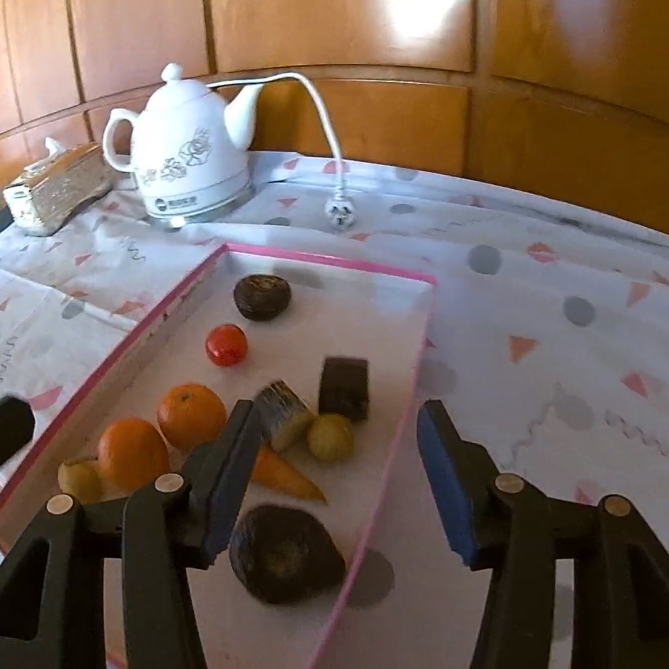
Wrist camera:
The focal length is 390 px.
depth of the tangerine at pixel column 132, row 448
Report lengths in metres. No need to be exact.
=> Looks like 0.16 m.
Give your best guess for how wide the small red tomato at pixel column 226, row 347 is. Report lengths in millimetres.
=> Best guess: 28 mm.
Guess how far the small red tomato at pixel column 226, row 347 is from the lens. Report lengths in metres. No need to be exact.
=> It's about 0.24 m away.
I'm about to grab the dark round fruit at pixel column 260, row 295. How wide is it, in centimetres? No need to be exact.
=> Looks like 4 cm.
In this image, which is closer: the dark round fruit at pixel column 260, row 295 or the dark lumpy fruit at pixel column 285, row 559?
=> Pretty sure it's the dark lumpy fruit.
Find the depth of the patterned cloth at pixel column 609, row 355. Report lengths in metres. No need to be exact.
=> I'd say 0.25 m.
